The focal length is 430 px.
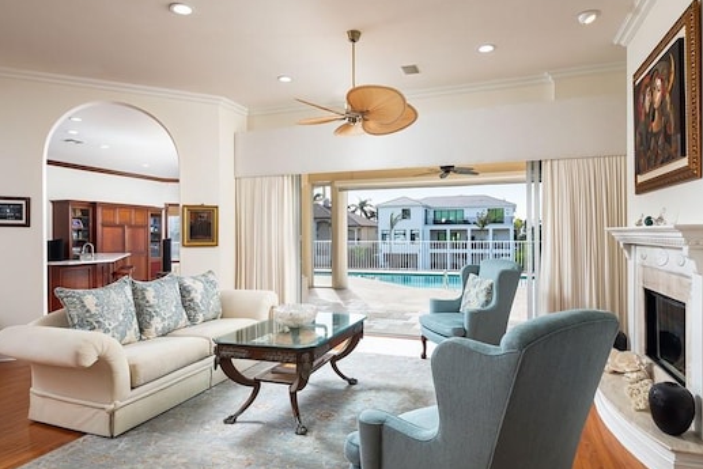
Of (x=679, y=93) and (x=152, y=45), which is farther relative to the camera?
(x=152, y=45)

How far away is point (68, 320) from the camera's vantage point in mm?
3087

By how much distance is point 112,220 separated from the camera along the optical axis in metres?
9.63

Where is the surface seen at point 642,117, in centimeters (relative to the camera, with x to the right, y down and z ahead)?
(221, -88, 324)

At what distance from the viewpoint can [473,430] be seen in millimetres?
1312

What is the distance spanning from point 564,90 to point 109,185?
936 centimetres

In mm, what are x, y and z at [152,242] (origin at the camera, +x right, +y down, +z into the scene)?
(-4939, 225, 10908)

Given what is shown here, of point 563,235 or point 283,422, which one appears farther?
point 563,235

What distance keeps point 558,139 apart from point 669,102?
1.78 metres

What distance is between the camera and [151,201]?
1102 centimetres

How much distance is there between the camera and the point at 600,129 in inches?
172

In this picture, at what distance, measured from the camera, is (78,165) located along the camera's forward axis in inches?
363

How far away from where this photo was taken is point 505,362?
4.04 feet

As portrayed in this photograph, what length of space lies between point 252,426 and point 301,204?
11.7 feet

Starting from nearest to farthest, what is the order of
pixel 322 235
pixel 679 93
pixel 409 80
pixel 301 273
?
pixel 679 93 < pixel 409 80 < pixel 301 273 < pixel 322 235

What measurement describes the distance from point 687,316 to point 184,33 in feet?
14.2

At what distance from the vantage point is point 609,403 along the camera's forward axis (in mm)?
2841

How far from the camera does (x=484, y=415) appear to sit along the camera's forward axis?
1281mm

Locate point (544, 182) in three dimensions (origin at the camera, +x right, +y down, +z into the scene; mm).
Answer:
(2073, -547, 4589)

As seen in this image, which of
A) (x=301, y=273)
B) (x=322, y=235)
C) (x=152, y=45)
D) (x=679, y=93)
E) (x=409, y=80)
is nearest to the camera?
(x=679, y=93)

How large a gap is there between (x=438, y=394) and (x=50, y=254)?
8004 millimetres

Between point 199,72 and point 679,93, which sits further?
point 199,72

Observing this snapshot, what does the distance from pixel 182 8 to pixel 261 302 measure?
2652mm
